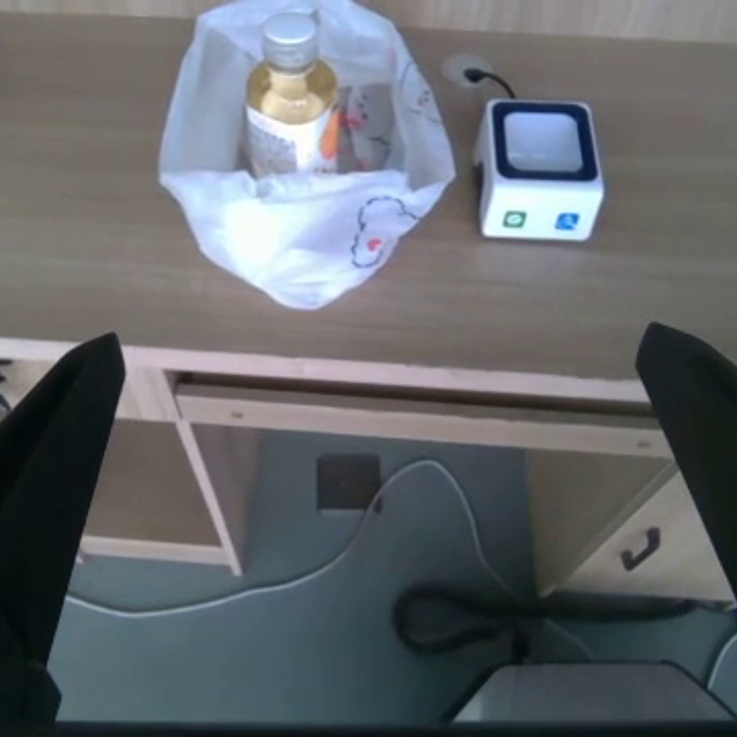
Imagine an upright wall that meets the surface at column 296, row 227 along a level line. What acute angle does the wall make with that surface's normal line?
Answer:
~78°
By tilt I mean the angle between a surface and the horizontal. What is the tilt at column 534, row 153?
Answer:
~7°
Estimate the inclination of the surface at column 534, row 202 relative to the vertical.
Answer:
~12°
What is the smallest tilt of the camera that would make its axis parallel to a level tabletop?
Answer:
~55°
